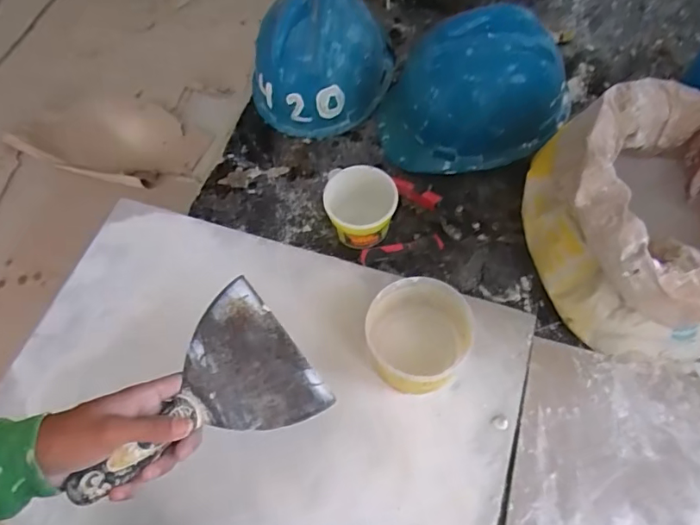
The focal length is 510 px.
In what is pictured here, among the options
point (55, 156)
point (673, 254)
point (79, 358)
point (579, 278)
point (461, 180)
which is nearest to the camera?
point (673, 254)

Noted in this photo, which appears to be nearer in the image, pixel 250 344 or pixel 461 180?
pixel 250 344

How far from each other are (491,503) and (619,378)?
20.9 cm

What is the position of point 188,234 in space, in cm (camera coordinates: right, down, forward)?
(-22.7, -3.9, 71.6)

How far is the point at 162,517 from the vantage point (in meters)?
0.532

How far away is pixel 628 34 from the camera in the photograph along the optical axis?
85.8 centimetres

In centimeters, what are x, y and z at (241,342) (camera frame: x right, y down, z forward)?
(-10.0, 7.4, 47.1)

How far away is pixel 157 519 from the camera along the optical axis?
0.532 m

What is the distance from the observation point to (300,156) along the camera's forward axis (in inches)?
30.70

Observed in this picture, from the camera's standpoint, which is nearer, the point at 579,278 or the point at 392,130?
the point at 579,278

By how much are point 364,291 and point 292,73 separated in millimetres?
361

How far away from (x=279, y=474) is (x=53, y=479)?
0.230 meters

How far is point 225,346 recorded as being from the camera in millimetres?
465

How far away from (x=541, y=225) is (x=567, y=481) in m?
0.280

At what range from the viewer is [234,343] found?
0.469 metres

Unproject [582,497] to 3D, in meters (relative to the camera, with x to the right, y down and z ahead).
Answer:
(0.245, 0.248, 0.533)

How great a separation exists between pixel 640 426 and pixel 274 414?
1.337ft

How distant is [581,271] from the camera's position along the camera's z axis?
1.819 feet

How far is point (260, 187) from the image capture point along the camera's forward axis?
0.760 metres

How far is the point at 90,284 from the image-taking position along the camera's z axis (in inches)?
26.85

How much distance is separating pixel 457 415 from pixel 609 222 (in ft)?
0.875

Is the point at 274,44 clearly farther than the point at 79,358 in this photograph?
Yes

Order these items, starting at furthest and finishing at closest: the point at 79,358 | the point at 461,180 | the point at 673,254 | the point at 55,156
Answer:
the point at 55,156 → the point at 461,180 → the point at 79,358 → the point at 673,254
